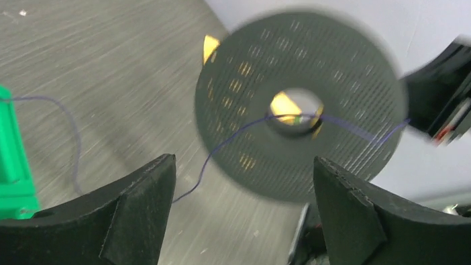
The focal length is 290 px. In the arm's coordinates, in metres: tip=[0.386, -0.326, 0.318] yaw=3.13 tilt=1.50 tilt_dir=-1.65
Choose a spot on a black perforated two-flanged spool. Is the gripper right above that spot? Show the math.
Black perforated two-flanged spool: pixel (298, 49)
Where the gripper would land: (69, 246)
Error right in the image ≈ 0.058 m
Error up in the image ≈ 0.124 m
Image right, in the arm's axes = (cos(yaw), sin(yaw)) = (cos(3.13), sin(3.13)) = (-1.000, 0.012)
Image up, in the arm's axes = (-sin(yaw), cos(yaw)) = (-0.012, -1.000)
Move = error right * image right + error up * image up = 0.058 * (-1.000, 0.012) + 0.124 * (-0.012, -1.000) = (-0.059, -0.123) m
Goal = tip + move = (0.386, -0.326) + (-0.059, -0.123) = (0.327, -0.449) m
Length of the move = sqrt((-0.059)^2 + (-0.123)^2) = 0.136 m
Lined up (within 0.02 m)? 0.136 >= 0.02, so no
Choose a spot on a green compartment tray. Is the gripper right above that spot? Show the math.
Green compartment tray: pixel (0, 172)
Where the gripper would land: (69, 246)
Error right in the image ≈ -0.091 m
Error up in the image ≈ 0.051 m
Image right, in the arm's axes = (cos(yaw), sin(yaw)) = (cos(3.13), sin(3.13)) = (-1.000, 0.012)
Image up, in the arm's axes = (-sin(yaw), cos(yaw)) = (-0.012, -1.000)
Move = error right * image right + error up * image up = -0.091 * (-1.000, 0.012) + 0.051 * (-0.012, -1.000) = (0.090, -0.052) m
Goal = tip + move = (0.386, -0.326) + (0.090, -0.052) = (0.476, -0.378) m
Length of the move = sqrt(0.090^2 + (-0.052)^2) = 0.104 m
Lined up (within 0.02 m)? 0.104 >= 0.02, so no
